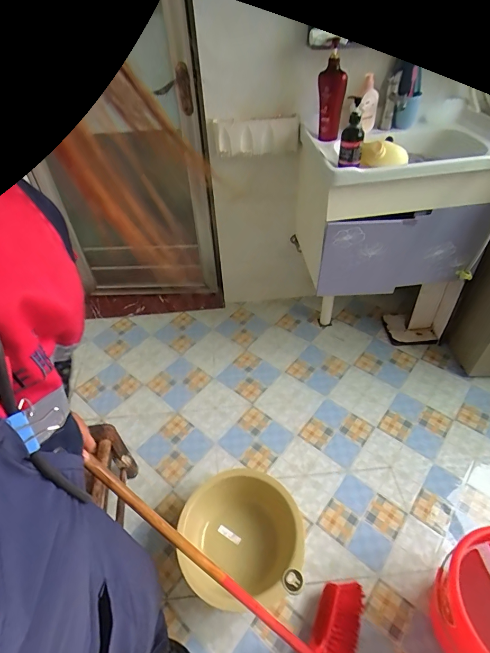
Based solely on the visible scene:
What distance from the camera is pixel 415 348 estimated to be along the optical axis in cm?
157.4

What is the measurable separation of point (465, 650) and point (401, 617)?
20.2 centimetres

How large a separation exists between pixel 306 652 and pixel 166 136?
5.710ft

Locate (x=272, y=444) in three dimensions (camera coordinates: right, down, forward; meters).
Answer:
(0.101, 0.432, 1.296)

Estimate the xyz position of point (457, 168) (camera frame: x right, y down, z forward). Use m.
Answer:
(0.559, -0.416, 0.933)

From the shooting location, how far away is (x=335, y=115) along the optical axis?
1256 mm

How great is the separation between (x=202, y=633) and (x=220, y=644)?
5.3 cm

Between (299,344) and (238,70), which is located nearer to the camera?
(238,70)

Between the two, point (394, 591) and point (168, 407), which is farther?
point (168, 407)

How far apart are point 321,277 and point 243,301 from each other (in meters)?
0.66

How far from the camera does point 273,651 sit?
903mm

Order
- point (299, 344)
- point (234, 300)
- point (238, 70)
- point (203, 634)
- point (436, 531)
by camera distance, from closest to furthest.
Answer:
point (203, 634) → point (436, 531) → point (238, 70) → point (299, 344) → point (234, 300)

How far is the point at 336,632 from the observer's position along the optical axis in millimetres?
870

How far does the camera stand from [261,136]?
4.273 ft

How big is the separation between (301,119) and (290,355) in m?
0.98

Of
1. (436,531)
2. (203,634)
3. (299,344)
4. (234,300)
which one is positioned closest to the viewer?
(203,634)

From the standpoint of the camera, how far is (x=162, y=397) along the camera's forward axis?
1.48m

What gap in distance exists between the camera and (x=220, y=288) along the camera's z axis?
187.2 cm

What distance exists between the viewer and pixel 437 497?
3.744 ft

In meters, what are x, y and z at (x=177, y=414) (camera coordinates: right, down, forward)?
(-0.267, 0.348, 1.405)

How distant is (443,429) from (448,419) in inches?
1.93

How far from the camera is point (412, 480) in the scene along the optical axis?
1.18 m

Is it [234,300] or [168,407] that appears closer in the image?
[168,407]
